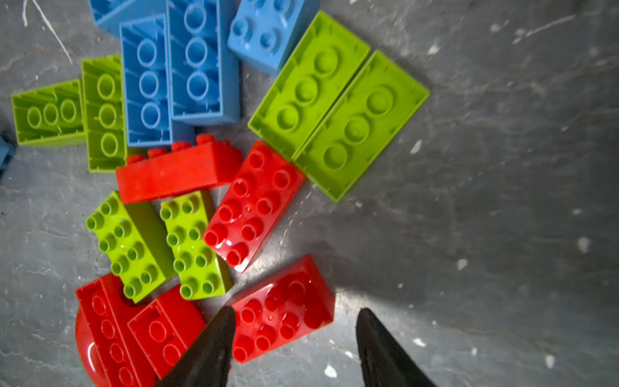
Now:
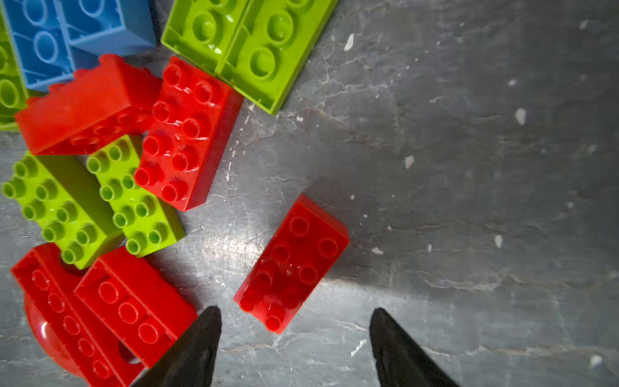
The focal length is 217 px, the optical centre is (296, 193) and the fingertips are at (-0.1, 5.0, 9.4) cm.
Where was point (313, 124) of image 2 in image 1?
[371, 212]
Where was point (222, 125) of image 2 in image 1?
[288, 202]
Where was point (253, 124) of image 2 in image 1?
[313, 200]
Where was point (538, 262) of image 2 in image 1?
out of view
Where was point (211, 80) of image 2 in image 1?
[289, 169]
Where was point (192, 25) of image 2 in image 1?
[277, 115]
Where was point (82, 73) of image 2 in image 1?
[180, 147]
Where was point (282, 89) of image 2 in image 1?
[350, 182]
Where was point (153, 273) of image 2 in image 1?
[198, 317]
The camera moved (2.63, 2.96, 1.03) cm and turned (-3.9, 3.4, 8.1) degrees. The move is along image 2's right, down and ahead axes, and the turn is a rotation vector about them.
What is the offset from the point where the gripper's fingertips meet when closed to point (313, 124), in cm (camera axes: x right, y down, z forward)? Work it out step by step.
In image 1: (371, 212)
Lens distortion: small, but non-square pixels can throw off triangulation
Estimated depth ≈ 11.4 cm
Right of the camera ≈ 0.9 cm
Down from the camera ≈ -3.4 cm
Offset = (right, down, depth) - fingertips = (0.9, -3.4, 11.4) - (-0.1, 5.0, 9.4) = (1.0, -8.4, 2.0) cm
Between the fingers? no
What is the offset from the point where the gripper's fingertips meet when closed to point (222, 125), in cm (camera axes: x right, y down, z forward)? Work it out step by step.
In image 1: (288, 202)
Lens distortion: small, but non-square pixels can throw off triangulation
Estimated depth ≈ 10.9 cm
Right of the camera ≈ -3.7 cm
Down from the camera ≈ -3.2 cm
Offset = (right, down, depth) - fingertips = (-3.7, -3.2, 10.9) - (-0.1, 5.0, 9.4) = (-3.6, -8.2, 1.5) cm
Between the fingers? no
